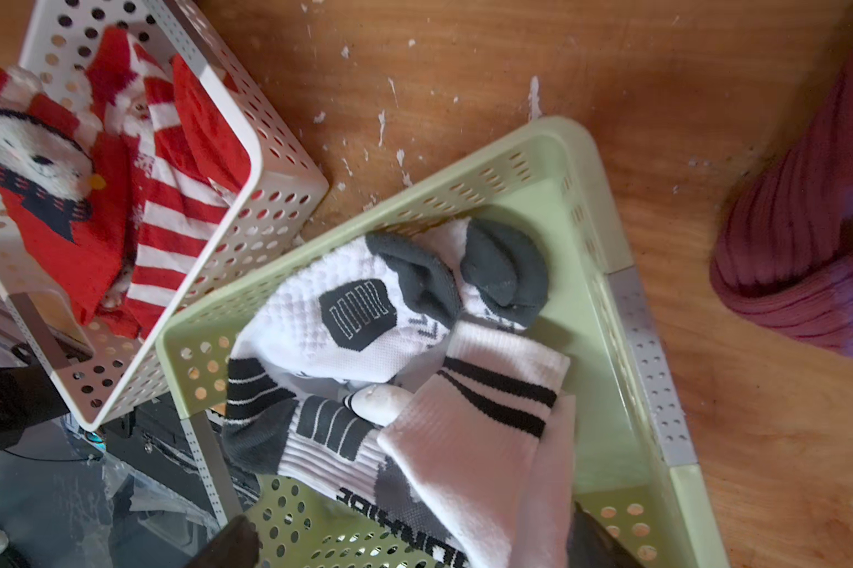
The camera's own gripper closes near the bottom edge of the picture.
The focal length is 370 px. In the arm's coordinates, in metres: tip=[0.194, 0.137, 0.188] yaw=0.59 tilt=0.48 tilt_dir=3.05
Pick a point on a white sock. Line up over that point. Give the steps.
White sock: at (465, 434)
Spot straight below the gripper: (503, 375)
Gap right in the picture ≈ -0.012 m
Gap up in the picture ≈ -0.020 m
Picture right, in the arm's axes = (cos(yaw), sin(yaw)) = (cos(0.59), sin(0.59)) = (0.831, 0.556)
Picture up, in the arm's axes = (-sin(yaw), cos(yaw)) = (-0.556, 0.831)
Move = gap right × picture right + gap up × picture up = -0.012 × (0.831, 0.556) + (-0.020) × (-0.556, 0.831) = (0.001, -0.023) m
Target = tip + move = (0.194, 0.137) + (0.001, -0.023) = (0.195, 0.114) m
Length of the move = √(0.001² + (-0.023)²) = 0.023 m
Lined up before the move (within 0.02 m)? 0.023 ≥ 0.02, so no
